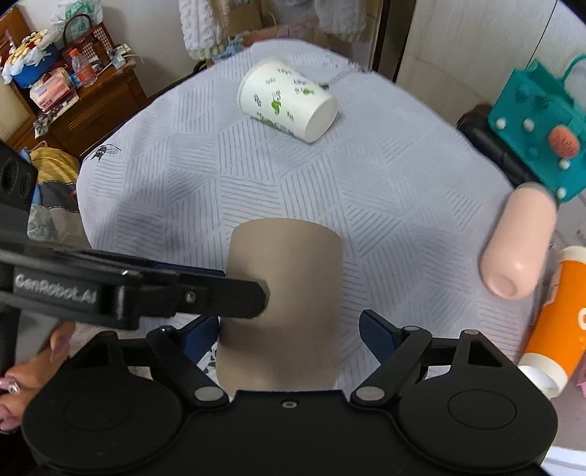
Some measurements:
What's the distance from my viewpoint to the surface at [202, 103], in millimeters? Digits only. 293
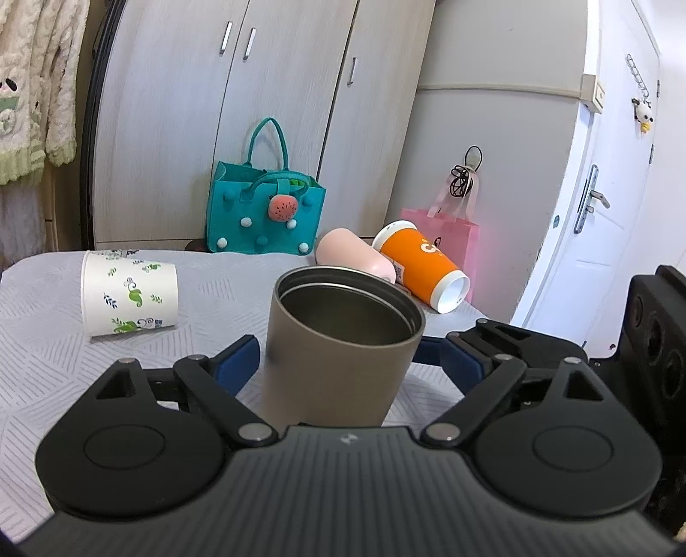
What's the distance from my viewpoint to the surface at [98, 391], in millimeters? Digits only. 64
